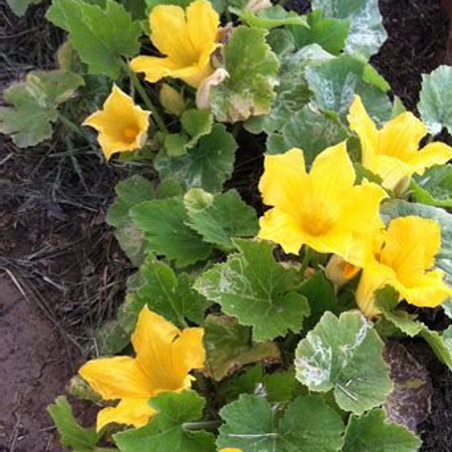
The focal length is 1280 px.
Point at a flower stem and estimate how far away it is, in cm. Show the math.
Location: (145, 97)
Opposite edges: (122, 61), (166, 133)
Apparent size = √((166 − 122)² + (133 − 61)²) = 84 px
True size ≈ 9.1 cm
Depth = focal length × true size ÷ apparent size = 1280 × 9.1 ÷ 84 = 138.7 cm
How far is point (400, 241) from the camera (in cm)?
111.1
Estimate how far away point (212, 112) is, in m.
1.332
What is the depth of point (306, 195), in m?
1.107
